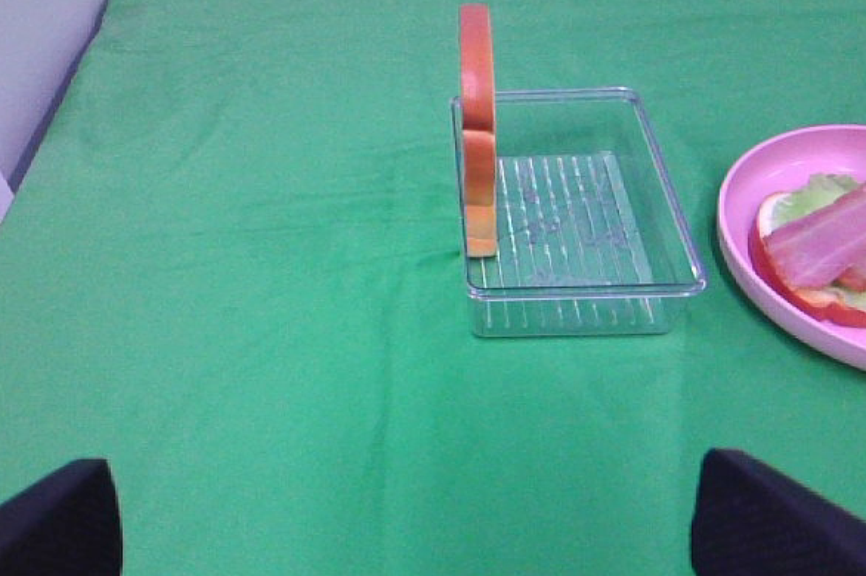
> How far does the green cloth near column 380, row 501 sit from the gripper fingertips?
27.1cm
